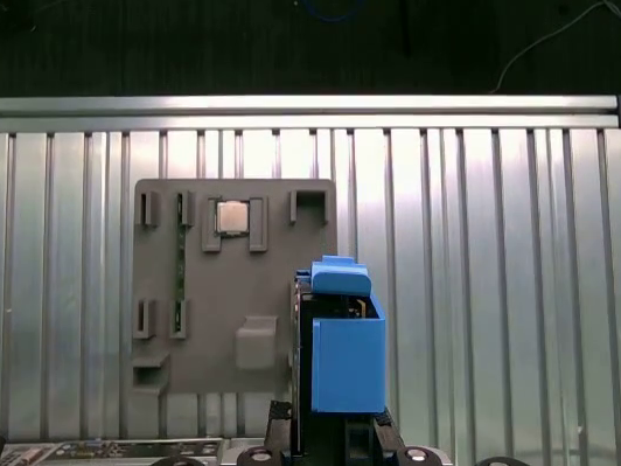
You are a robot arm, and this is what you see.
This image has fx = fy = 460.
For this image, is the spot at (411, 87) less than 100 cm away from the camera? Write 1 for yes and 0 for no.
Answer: 0
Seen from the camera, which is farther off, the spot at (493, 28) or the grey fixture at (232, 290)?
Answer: spot at (493, 28)
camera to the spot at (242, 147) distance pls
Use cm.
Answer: 48.8
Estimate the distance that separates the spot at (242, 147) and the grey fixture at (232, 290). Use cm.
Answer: 15.0
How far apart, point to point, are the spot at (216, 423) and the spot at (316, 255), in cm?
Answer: 19.8
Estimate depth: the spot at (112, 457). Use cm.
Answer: 41.5
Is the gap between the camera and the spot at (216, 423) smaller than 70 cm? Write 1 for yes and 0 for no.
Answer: 1
